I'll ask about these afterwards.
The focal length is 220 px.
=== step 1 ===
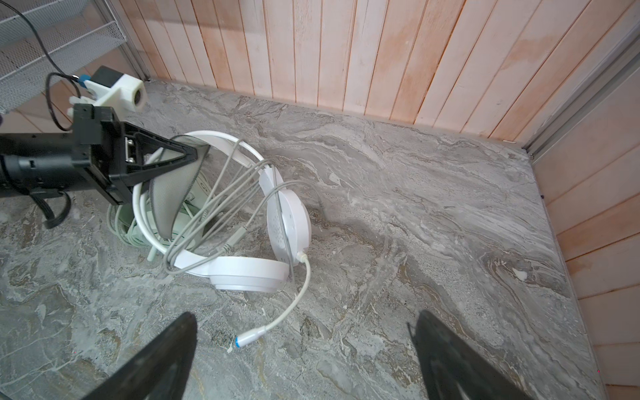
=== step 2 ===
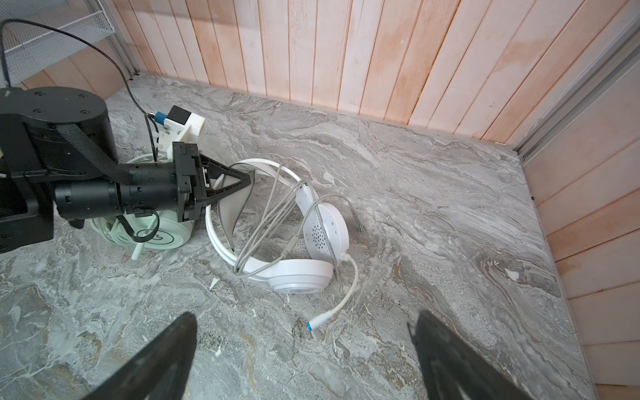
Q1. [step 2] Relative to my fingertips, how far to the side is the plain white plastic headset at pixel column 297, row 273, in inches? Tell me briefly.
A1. 0.2 in left.

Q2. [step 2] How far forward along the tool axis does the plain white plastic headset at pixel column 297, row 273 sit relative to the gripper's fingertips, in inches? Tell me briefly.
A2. 5.2 in more.

